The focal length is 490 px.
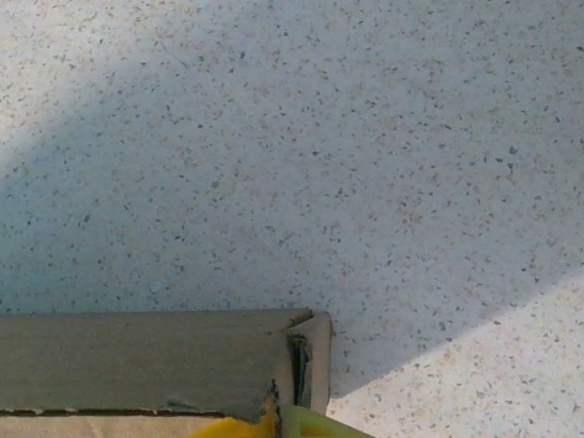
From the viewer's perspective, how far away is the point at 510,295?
0.262m

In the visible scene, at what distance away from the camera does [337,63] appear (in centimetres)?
30.0

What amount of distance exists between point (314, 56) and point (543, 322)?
201 millimetres

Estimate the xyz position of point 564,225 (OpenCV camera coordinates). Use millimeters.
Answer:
(147, 4, 266)

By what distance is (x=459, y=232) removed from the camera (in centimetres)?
27.2

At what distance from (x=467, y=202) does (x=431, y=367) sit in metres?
0.093

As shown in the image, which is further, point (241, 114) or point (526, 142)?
point (241, 114)

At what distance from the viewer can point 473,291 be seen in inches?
10.41

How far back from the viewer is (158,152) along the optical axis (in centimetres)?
30.3

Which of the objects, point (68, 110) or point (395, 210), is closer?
point (395, 210)

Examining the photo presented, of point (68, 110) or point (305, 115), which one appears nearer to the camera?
point (305, 115)

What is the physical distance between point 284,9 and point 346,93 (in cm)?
6.9

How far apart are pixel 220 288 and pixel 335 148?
106 millimetres

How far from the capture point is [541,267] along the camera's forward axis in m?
0.263

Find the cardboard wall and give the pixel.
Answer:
(59,371)

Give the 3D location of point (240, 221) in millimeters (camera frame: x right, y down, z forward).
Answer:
(-31, 2, 288)

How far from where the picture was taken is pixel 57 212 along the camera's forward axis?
0.304m

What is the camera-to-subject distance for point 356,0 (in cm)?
30.7
